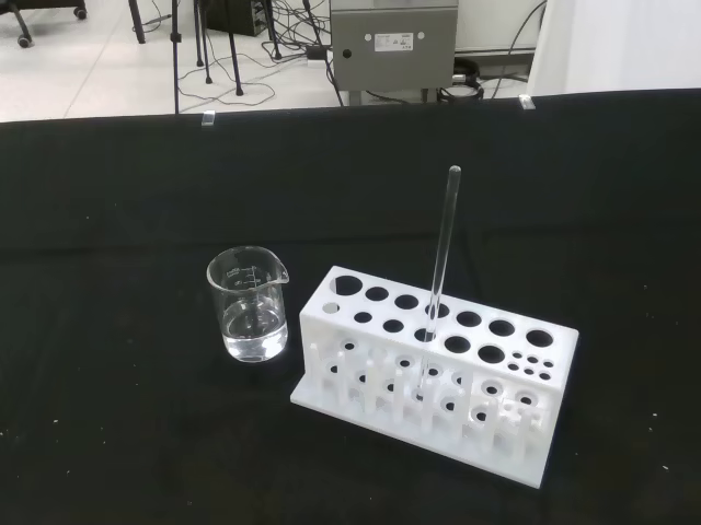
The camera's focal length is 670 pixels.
Query: So how far away from us is the white test tube rack at (438, 377) in this picture? A rough figure will do. Don't guess: give 'missing' if it isn't shown.
Result: ~56 cm.
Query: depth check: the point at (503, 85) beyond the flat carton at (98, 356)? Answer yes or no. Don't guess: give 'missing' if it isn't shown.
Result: missing
